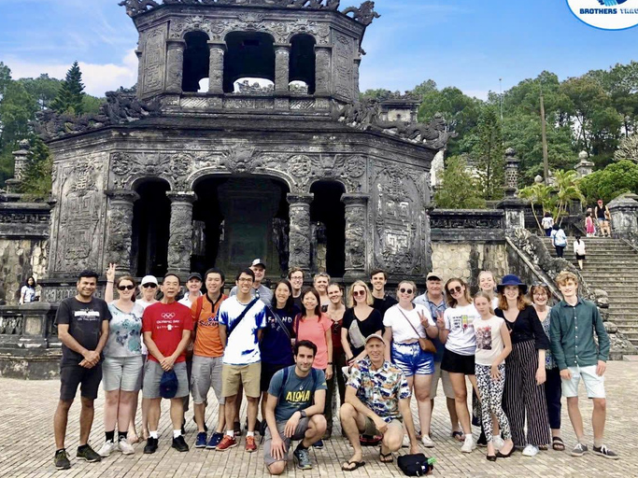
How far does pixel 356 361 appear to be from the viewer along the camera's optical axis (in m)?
5.39

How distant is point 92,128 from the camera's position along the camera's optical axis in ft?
47.3

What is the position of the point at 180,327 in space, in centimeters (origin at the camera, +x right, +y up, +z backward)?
(-156, -99, -580)

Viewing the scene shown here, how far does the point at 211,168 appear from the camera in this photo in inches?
556

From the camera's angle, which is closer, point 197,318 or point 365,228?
point 197,318

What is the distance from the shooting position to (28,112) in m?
55.7

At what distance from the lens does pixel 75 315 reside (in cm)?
530

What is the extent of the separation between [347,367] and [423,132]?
10688mm

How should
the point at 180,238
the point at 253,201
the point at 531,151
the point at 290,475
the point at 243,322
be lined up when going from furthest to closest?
the point at 531,151 → the point at 253,201 → the point at 180,238 → the point at 243,322 → the point at 290,475

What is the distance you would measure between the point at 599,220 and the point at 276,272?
15.1 meters

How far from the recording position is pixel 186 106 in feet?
51.5

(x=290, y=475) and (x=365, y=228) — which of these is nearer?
(x=290, y=475)

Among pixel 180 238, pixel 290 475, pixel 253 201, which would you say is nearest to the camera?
pixel 290 475

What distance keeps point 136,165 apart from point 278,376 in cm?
1056

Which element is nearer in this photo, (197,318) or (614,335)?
(197,318)

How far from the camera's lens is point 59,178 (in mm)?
14776

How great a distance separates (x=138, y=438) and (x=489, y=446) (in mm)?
3967

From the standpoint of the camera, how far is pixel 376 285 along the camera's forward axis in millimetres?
6064

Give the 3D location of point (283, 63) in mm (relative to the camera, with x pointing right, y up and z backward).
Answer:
(-1126, 5555, -16341)

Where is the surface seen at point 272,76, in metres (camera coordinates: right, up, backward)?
(-1.79, 6.24, -19.71)

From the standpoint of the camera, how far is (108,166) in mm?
14070

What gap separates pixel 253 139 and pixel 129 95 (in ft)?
17.4

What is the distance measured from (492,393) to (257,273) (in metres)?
3.03
